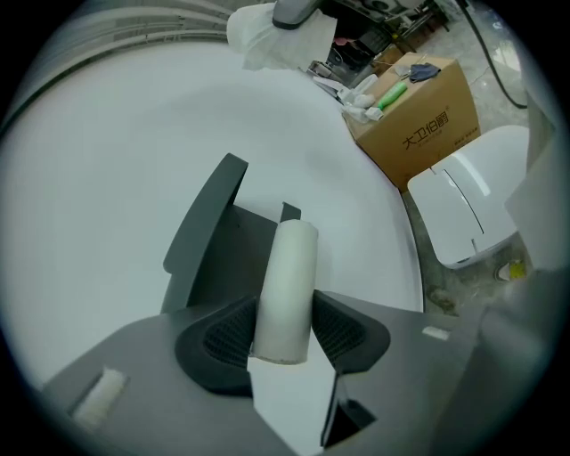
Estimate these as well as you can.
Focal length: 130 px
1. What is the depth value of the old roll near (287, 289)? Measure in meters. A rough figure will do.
0.09
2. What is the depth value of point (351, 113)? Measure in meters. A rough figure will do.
0.77
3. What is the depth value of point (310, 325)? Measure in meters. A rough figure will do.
0.09
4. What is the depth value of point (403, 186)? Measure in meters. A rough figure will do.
0.87
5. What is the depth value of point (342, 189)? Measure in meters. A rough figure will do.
0.37
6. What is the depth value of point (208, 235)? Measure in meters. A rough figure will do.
0.08
